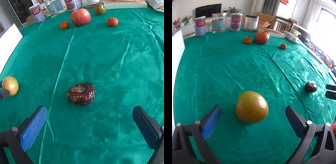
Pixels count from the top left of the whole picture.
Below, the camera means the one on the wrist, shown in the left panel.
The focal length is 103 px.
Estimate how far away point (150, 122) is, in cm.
7.1
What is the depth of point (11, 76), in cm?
21.0
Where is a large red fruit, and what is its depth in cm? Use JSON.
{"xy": [80, 16], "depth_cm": 29.6}
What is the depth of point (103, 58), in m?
0.22
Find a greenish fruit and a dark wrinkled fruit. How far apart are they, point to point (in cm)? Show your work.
Greenish fruit: pixel (100, 8), depth ≈ 33.4 cm
Dark wrinkled fruit: pixel (81, 93), depth ≈ 15.2 cm
Gap across the image ≈ 29.7 cm
Depth gap = 33.4 - 15.2 = 18.2 cm
Straight-line distance = sqrt(gap across the image^2 + depth gap^2) = sqrt(29.7^2 + 18.2^2) = 34.8 cm
